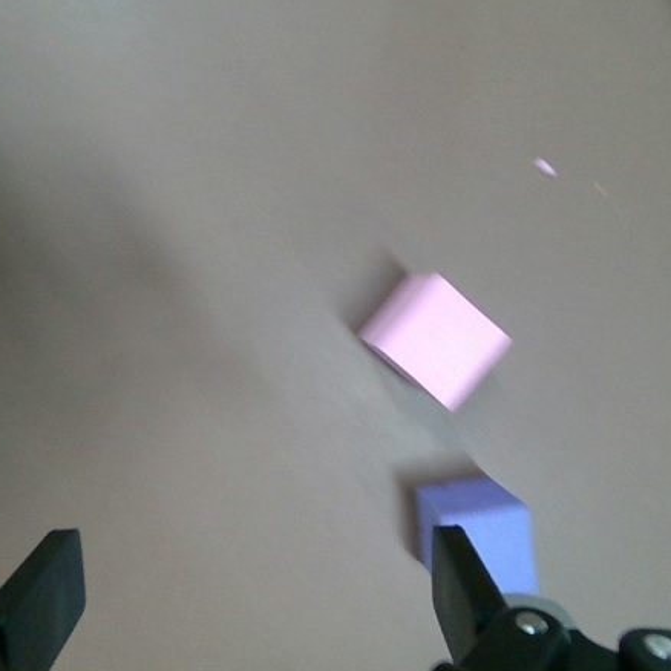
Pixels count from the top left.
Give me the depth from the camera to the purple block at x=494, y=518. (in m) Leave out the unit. 0.383
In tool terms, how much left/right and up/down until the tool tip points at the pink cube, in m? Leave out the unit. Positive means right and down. [0.094, -0.027]
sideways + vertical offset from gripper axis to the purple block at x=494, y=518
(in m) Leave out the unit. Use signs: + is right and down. [0.140, 0.095]
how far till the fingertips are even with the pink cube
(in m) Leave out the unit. 0.211
